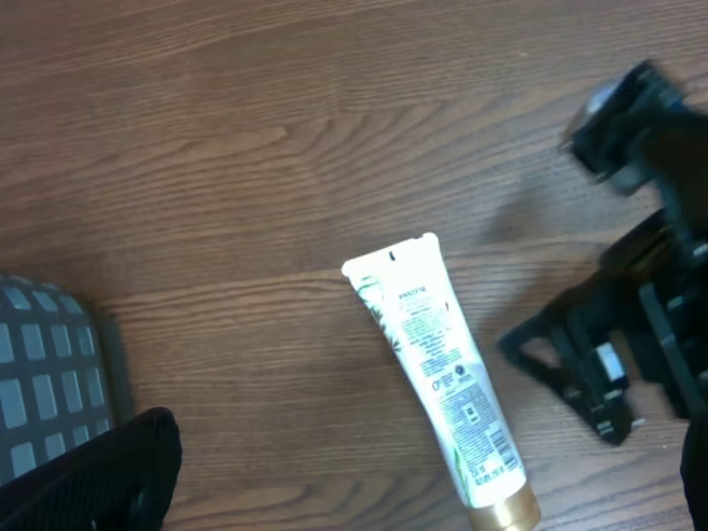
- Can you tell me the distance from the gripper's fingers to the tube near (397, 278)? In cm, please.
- 25 cm.
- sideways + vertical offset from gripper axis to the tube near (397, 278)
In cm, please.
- 2 cm to the left, then 9 cm down.
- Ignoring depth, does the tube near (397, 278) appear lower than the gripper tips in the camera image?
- No.
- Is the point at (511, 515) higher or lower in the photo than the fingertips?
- Lower.
